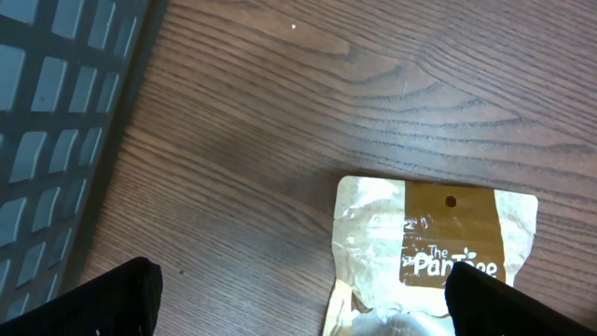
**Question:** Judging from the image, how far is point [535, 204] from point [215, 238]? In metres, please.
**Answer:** Approximately 0.246 metres.

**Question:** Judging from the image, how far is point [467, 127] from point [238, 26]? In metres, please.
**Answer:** Approximately 0.186 metres.

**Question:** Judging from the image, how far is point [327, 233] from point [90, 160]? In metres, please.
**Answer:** Approximately 0.175 metres.

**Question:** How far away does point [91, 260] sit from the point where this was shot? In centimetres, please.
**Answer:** Approximately 25.9 centimetres.

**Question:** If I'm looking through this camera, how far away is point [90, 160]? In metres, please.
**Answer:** Approximately 0.197 metres.

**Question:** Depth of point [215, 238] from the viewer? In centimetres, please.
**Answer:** Approximately 24.7 centimetres.

